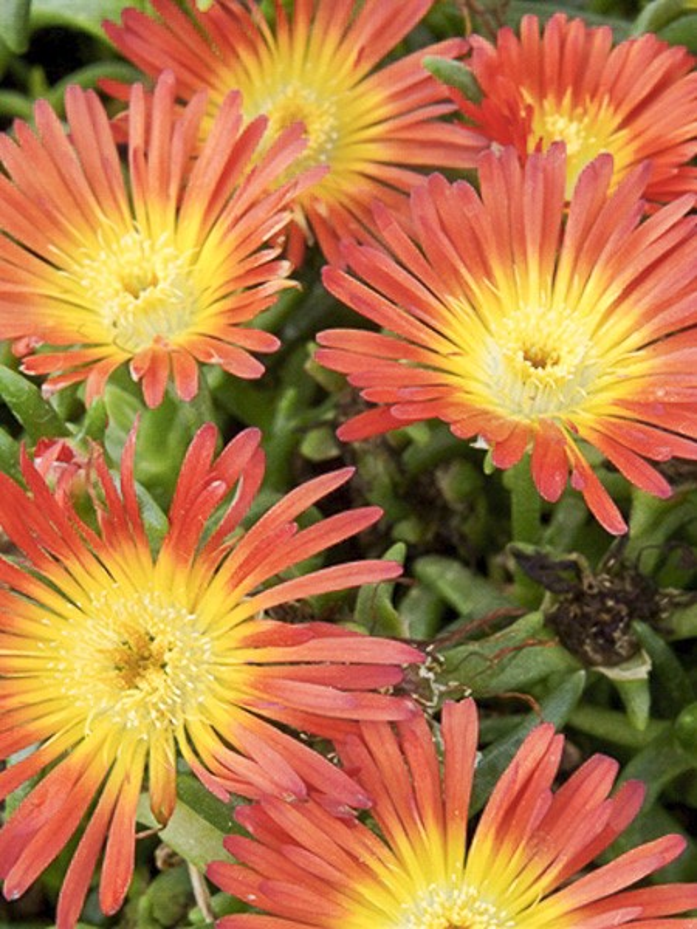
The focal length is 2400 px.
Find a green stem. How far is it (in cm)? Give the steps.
Position in the image: (524, 525)
Edge pixels: (522, 459), (528, 606)
Size in pixels = sqrt((528 - 522)^2 + (606 - 459)^2) = 147 px
Actual size ≈ 1.4 cm
Depth = focal length * actual size / size in pixels = 2400 * 1.4 / 147 = 22.9 cm
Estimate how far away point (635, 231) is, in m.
0.22
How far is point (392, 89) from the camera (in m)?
0.25
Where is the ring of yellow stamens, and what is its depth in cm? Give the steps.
Position in the image: (135, 661)
Edge pixels: (56, 651), (212, 675)
Size in pixels = sqrt((212 - 56)^2 + (675 - 651)^2) = 158 px
Actual size ≈ 1.4 cm
Depth = focal length * actual size / size in pixels = 2400 * 1.4 / 158 = 21.3 cm
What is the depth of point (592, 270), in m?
0.22
